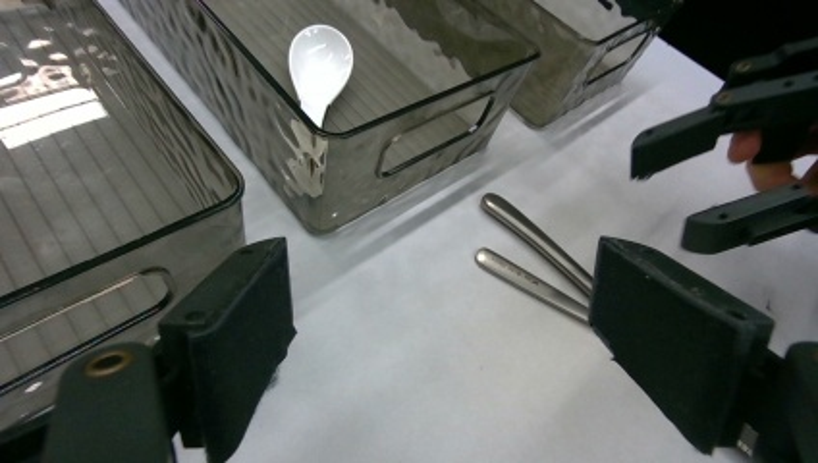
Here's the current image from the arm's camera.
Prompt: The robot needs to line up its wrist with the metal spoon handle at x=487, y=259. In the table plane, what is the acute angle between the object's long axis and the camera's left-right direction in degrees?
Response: 29 degrees

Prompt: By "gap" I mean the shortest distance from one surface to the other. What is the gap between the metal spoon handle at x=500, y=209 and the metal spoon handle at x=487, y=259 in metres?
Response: 0.008 m

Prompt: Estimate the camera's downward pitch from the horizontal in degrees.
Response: 54 degrees

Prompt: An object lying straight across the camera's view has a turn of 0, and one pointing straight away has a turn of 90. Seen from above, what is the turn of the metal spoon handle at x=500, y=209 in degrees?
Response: 42 degrees

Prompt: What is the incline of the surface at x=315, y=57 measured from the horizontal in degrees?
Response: 16 degrees

